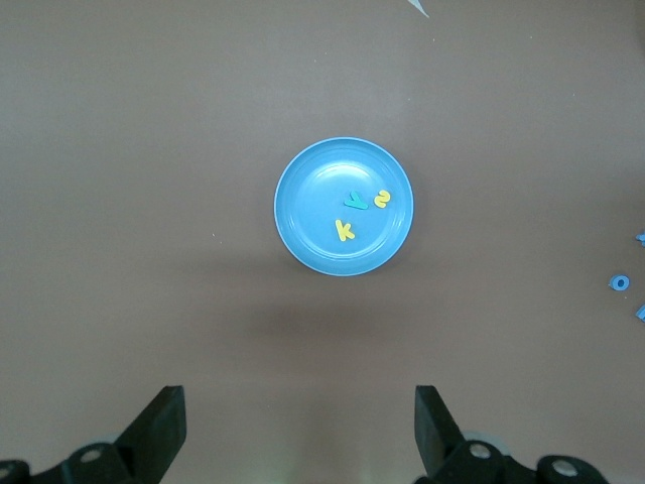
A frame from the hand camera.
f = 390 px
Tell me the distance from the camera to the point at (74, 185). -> 0.569 metres.
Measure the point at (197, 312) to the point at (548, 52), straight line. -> 0.637 metres.
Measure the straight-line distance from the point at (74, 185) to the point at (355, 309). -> 0.458 metres.
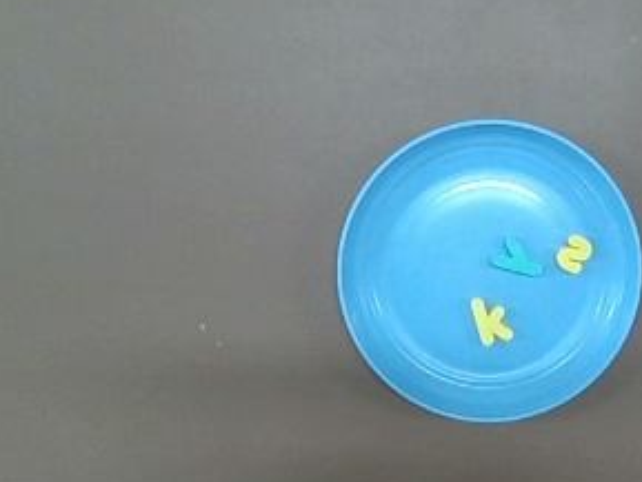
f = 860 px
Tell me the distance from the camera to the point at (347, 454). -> 0.594 metres.
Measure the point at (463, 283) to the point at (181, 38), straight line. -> 0.244 metres.
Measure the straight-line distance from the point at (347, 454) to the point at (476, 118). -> 0.245 metres.
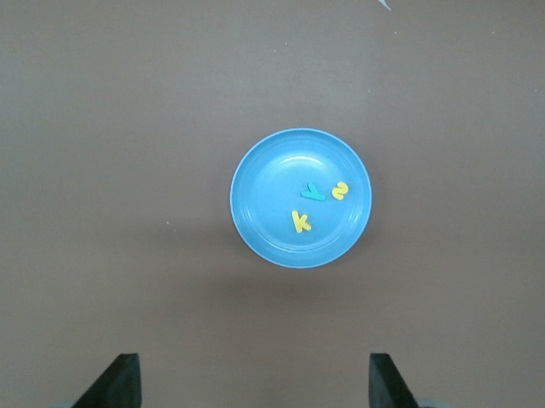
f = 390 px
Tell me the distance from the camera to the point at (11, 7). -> 0.538 metres.
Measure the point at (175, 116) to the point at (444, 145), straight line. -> 0.385 metres.
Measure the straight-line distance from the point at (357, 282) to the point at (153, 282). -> 0.309 metres.
